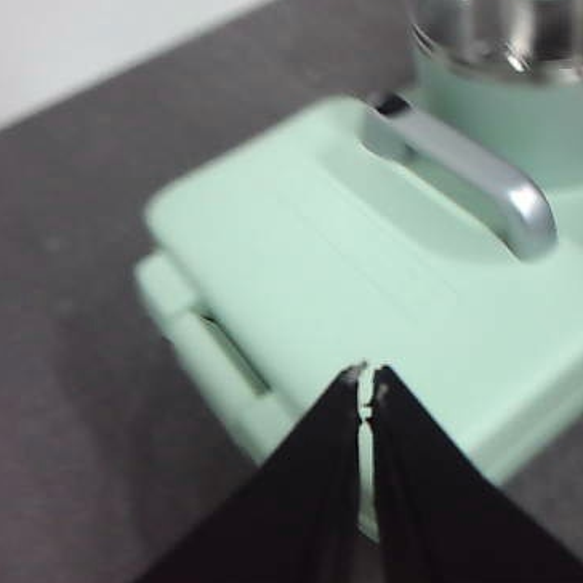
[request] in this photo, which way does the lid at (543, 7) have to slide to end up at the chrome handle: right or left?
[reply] left
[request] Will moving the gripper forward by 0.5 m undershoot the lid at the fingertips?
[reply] nope
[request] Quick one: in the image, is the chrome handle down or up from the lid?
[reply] down
